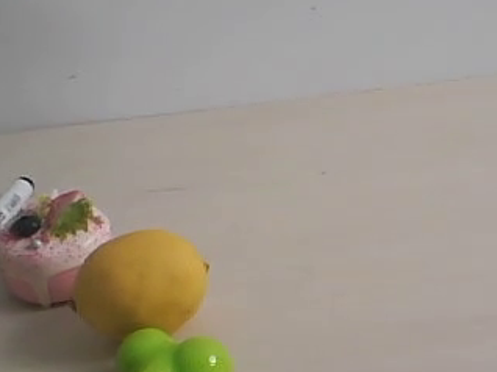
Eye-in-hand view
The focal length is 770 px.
the lemon est. width: 6.6 centimetres
measured distance the pink toy cake at column 46, row 243 to the lemon at column 143, row 280: 8.6 centimetres
camera depth of the pink toy cake: 43.7 centimetres
